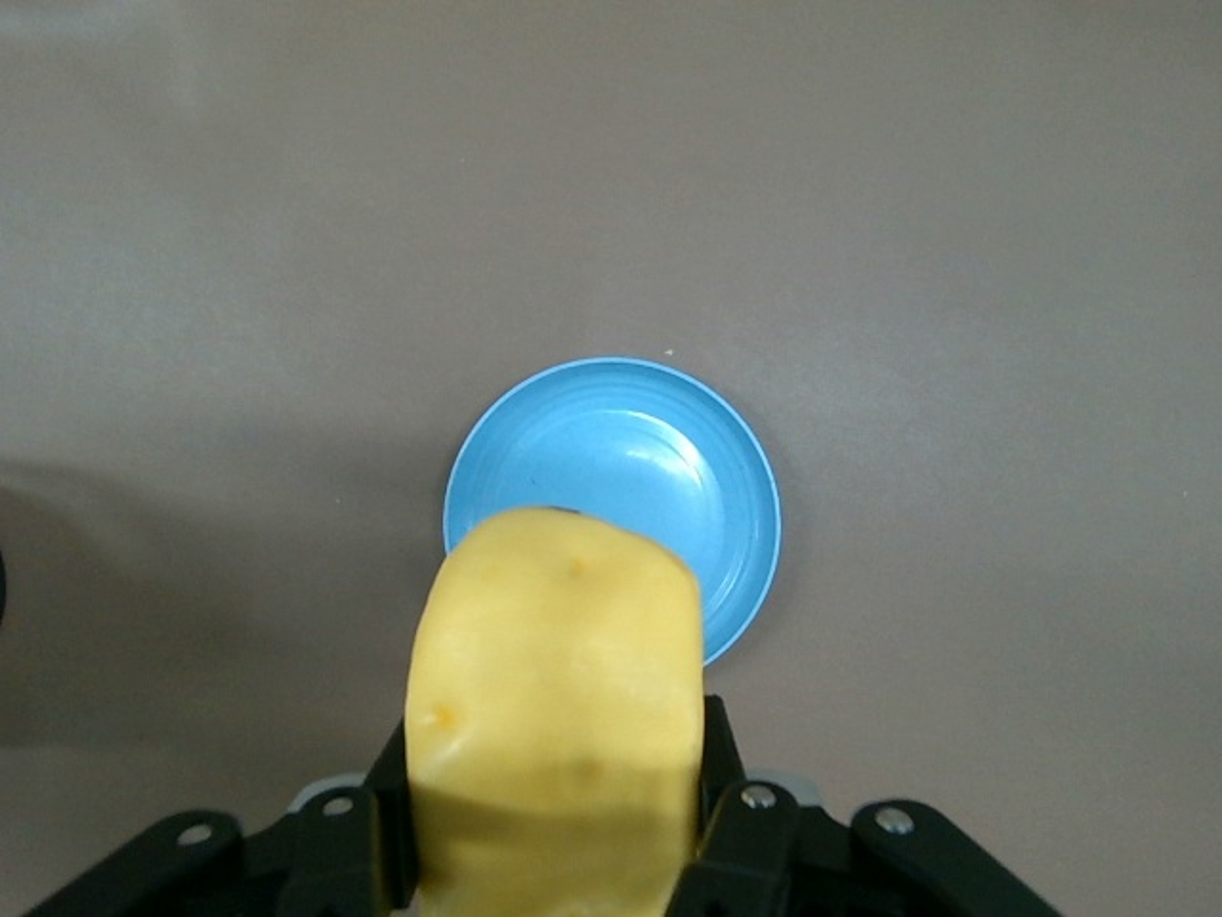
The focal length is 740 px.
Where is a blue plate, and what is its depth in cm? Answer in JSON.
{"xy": [623, 488], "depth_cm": 44.6}
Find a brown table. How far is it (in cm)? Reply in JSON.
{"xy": [955, 232], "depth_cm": 43.3}
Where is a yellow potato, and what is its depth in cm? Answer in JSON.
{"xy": [556, 717], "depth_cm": 12.1}
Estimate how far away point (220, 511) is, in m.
0.47
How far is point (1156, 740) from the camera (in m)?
0.43
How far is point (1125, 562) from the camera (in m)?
0.43
